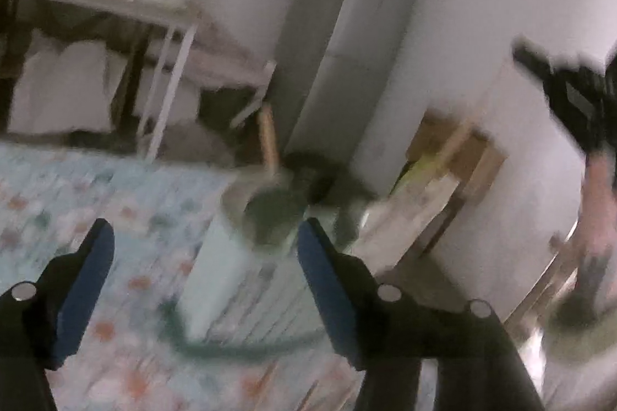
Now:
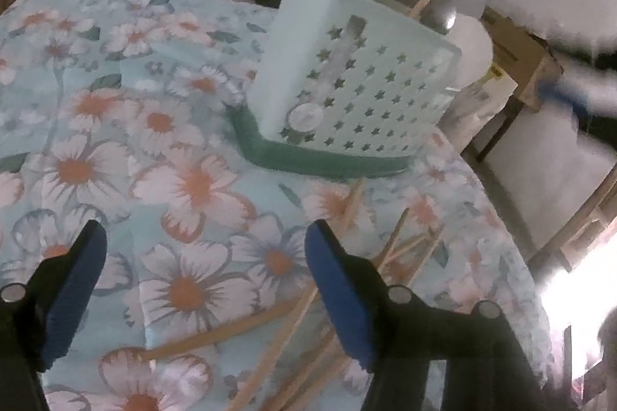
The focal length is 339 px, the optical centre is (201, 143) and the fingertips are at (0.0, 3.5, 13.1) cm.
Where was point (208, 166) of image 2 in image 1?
[146, 367]
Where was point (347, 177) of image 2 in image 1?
[263, 359]
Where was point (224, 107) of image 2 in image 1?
[159, 304]
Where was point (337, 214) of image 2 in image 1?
[251, 394]
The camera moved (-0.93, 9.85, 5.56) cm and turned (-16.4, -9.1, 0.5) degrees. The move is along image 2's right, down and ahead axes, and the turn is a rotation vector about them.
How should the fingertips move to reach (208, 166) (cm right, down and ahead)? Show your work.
Same point in image 1: (146, 367)
Lens distortion: too large to triangulate
Depth by eye ≈ 22.6 cm
Right of the camera = (x - centre x) * depth / focal length = (208 - 201) * 22.6 / 339 = 0.5 cm
Down from the camera = (y - centre y) * depth / focal length = (166 - 143) * 22.6 / 339 = 1.5 cm
From the fingertips = (right, down, depth) - fingertips = (0.5, 1.5, 22.6) - (0.0, 3.5, 13.1) = (0.5, -2.0, 9.5) cm
Between the fingers? no
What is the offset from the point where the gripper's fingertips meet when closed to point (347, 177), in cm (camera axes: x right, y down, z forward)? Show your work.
Same point in image 1: (263, 359)
Lens distortion: too large to triangulate
Depth by eye ≈ 26.4 cm
Right of the camera ≈ 12.2 cm
Down from the camera ≈ 2.9 cm
From the fingertips = (right, down, depth) - fingertips = (12.2, 2.9, 26.4) - (0.0, 3.5, 13.1) = (12.2, -0.6, 13.3) cm
Between the fingers? no
